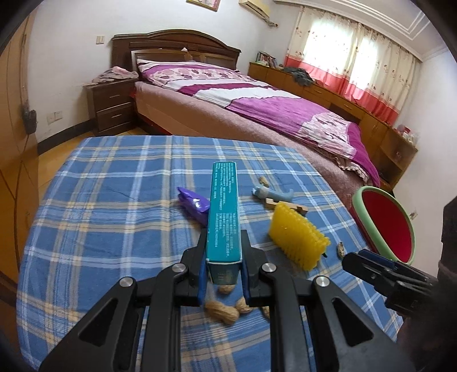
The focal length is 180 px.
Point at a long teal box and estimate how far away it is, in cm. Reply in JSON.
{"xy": [223, 211], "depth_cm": 11.4}
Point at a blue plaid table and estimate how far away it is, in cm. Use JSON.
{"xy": [100, 223], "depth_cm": 17.9}
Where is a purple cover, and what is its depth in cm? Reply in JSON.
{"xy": [257, 105], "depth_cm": 90.9}
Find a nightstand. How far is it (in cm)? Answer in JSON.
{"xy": [111, 105], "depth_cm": 117.2}
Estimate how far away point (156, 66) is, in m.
1.32
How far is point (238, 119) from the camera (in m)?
0.87
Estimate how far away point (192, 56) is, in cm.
174.4
